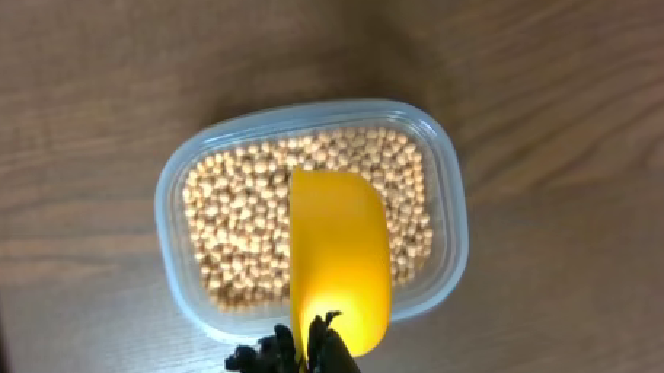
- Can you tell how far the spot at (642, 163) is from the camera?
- 13.4 in
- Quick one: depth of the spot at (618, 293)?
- 13.6 in
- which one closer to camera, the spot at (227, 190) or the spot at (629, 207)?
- the spot at (227, 190)
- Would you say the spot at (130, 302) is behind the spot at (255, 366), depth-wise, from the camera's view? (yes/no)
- yes
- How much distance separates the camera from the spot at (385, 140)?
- 10.5 in
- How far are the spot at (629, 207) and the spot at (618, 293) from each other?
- 2.4 in
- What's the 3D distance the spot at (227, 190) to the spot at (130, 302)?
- 4.9 in
